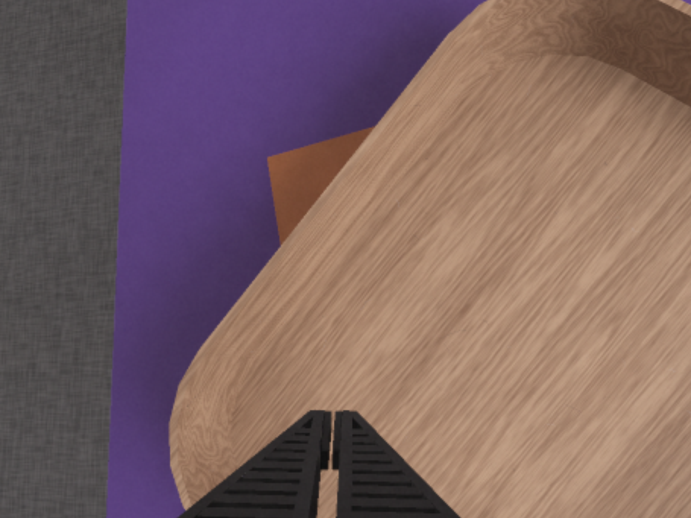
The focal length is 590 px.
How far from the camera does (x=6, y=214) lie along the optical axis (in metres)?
1.379

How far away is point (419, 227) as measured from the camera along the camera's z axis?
33.6 cm

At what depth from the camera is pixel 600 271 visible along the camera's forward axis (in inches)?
12.09

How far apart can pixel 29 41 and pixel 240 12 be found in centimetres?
133.2

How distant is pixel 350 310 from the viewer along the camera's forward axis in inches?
13.19

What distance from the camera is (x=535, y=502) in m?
0.290

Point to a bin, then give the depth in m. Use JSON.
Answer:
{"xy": [565, 298], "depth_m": 0.308}

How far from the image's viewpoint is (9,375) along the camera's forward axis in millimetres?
1282

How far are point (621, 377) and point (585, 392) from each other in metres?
0.019

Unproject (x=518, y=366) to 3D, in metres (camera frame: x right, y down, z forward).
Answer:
(0.090, 0.056, 0.306)

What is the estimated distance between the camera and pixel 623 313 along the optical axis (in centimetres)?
30.0

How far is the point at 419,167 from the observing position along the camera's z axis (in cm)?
34.4

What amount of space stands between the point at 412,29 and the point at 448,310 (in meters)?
0.174

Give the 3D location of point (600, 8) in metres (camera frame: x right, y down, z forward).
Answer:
(0.121, -0.118, 0.294)
